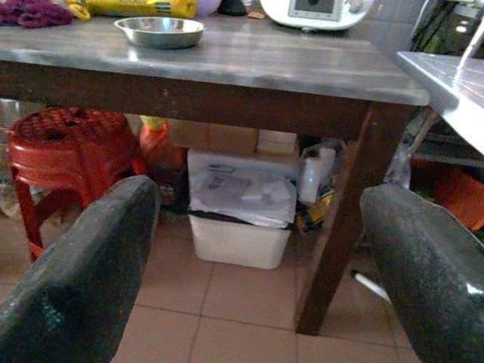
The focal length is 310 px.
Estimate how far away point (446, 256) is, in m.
0.062
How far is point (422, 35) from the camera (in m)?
0.885
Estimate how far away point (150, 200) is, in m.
0.092
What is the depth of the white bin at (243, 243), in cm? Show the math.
True span ≈ 28.8 cm
Opposite edges: (193, 236), (283, 250)
Span in pixels = √((283 − 193)² + (250 − 236)²) = 91 px
Distance = focal length × true span / span in pixels = 310 × 28.8 / 91 = 98.1 cm
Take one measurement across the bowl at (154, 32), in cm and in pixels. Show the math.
True span ≈ 12.6 cm
Opposite edges: (124, 32), (202, 32)
Span in pixels = 202 − 124 = 78 px
